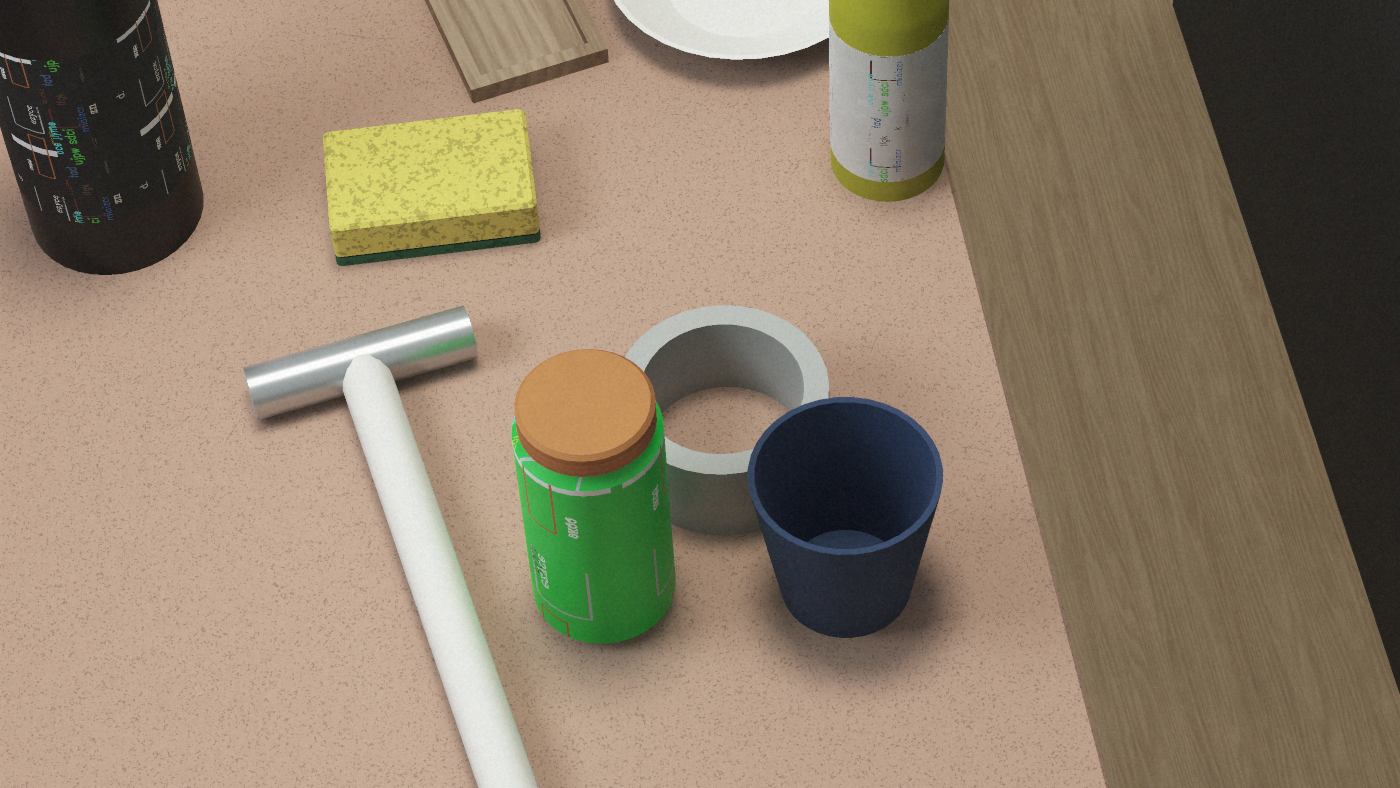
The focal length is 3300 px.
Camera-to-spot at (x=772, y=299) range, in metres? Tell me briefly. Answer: Approximately 1.62 meters.
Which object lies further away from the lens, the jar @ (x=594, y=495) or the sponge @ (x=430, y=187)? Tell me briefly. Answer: The sponge, by depth.
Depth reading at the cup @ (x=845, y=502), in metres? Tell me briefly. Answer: Looks like 1.52 meters.
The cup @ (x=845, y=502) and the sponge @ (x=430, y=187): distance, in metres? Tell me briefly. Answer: approx 0.28 meters
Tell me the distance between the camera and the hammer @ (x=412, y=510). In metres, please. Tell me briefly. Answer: 1.52 meters from the camera.
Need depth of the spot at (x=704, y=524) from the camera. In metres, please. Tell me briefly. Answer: Roughly 1.53 meters from the viewpoint.
